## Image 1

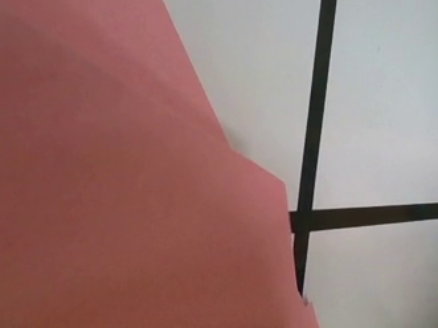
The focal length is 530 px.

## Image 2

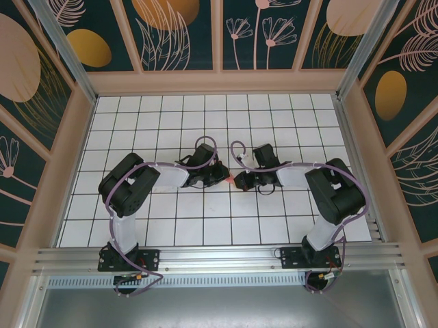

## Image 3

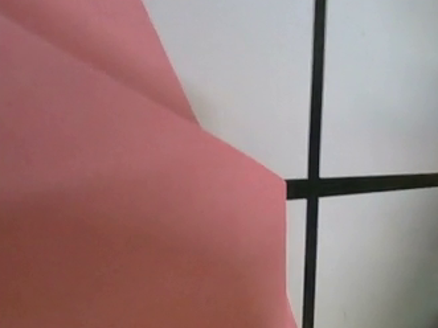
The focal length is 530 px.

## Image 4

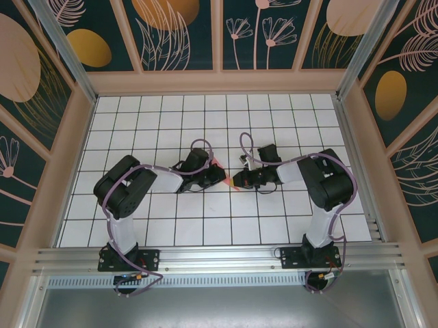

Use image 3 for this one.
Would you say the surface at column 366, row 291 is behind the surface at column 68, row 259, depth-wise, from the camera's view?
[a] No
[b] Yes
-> [b] Yes
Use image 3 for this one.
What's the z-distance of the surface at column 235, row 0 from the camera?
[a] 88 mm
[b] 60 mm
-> [a] 88 mm
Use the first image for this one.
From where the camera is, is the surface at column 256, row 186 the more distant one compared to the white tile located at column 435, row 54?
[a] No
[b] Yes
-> [a] No
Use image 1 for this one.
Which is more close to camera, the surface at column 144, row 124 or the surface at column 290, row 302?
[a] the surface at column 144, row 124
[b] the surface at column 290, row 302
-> [a] the surface at column 144, row 124
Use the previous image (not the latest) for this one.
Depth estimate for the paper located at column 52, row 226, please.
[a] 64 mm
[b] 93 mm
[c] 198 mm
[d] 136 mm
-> [a] 64 mm
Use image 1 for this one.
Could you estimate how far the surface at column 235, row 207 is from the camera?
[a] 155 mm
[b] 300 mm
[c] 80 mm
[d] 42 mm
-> [c] 80 mm
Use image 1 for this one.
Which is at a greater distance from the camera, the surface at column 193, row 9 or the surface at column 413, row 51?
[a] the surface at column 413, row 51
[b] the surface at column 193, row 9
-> [a] the surface at column 413, row 51
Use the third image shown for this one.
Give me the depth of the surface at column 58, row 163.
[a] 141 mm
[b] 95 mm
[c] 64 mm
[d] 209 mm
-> [c] 64 mm
